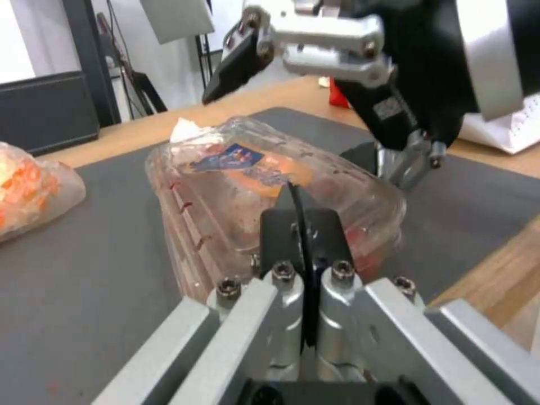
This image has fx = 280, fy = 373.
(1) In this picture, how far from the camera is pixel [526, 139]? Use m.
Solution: 0.216 m.
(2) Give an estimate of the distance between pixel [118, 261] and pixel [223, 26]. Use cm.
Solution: 273.7 cm.
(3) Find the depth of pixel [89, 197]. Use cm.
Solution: 28.4 cm.
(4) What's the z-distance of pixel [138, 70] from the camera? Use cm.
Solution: 248.5 cm.
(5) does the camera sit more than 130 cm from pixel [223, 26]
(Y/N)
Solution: Y.
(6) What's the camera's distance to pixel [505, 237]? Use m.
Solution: 0.150 m.
